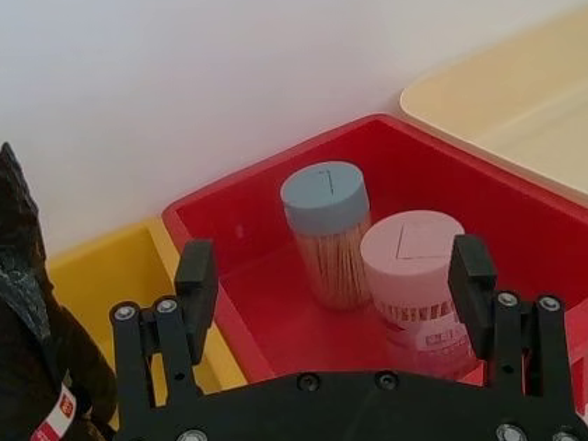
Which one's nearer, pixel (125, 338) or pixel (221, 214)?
pixel (125, 338)
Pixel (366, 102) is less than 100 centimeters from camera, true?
Yes.
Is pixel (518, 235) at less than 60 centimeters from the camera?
Yes.
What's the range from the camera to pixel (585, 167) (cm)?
I'd say 45.6 centimeters.
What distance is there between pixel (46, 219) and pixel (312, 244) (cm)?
Looks like 18.0 centimeters.
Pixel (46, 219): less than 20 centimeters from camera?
No.
